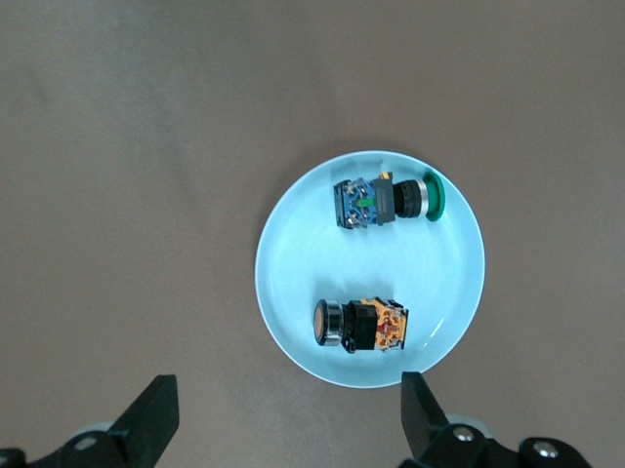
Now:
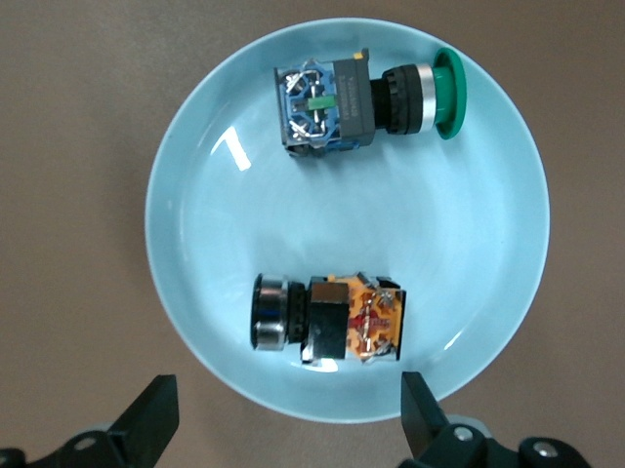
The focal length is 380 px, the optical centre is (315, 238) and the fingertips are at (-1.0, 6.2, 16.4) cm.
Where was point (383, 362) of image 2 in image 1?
[394, 350]
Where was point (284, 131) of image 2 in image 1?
[344, 217]
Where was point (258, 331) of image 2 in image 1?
[327, 334]
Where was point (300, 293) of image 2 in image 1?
[348, 312]
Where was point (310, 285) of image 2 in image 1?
[352, 306]
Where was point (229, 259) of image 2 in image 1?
[296, 289]
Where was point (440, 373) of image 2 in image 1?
[423, 358]
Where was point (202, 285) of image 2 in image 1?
[279, 304]
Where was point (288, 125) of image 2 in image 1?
[346, 214]
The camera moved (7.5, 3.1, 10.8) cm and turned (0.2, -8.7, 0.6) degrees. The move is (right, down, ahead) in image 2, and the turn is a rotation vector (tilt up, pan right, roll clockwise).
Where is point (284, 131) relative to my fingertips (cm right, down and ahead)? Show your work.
Same point in image 1: (344, 217)
Lens distortion: small
Corrected for the turn = (344, 217) rotated by (-0.2, 8.7, -0.6) degrees = (403, 217)
Disparity in x = 403 - 284 = 119 px
Pixels from centre = 403 - 315 = 88 px
Depth = (focal length * move right - pixels from centre * move ahead) / disparity = (380 * 7.5 - 88 * 10.8) / 119 = (2850 - 950.4) / 119 = 1899.6 / 119 = 16.0 cm
Right of the camera = (x - centre x) * depth / focal length = (284 - 315) * 16.0 / 380 = -1.3 cm
Down from the camera = (y - centre y) * depth / focal length = (131 - 238) * 16.0 / 380 = -4.5 cm
From the fingertips = (right, down, depth) - fingertips = (-1.3, -4.5, 16.0) - (-1.0, 6.2, 16.4) = (-0.3, -10.7, -0.4) cm
Would the fingertips close on that exact spot? no
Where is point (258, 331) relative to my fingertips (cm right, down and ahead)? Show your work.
Same point in image 1: (327, 334)
Lens distortion: small
Corrected for the turn = (327, 334) rotated by (-0.2, 8.7, -0.6) degrees = (387, 337)
Disparity in x = 387 - 258 = 129 px
Pixels from centre = 387 - 315 = 72 px
Depth = (focal length * move right - pixels from centre * move ahead) / disparity = (380 * 7.5 - 72 * 10.8) / 129 = (2850 - 777.6) / 129 = 2072.4 / 129 = 16.1 cm
Right of the camera = (x - centre x) * depth / focal length = (258 - 315) * 16.1 / 380 = -2.4 cm
Down from the camera = (y - centre y) * depth / focal length = (331 - 238) * 16.1 / 380 = 3.9 cm
From the fingertips = (right, down, depth) - fingertips = (-2.4, 3.9, 16.1) - (-1.0, 6.2, 16.4) = (-1.4, -2.3, -0.3) cm
Would the fingertips close on that exact spot? no
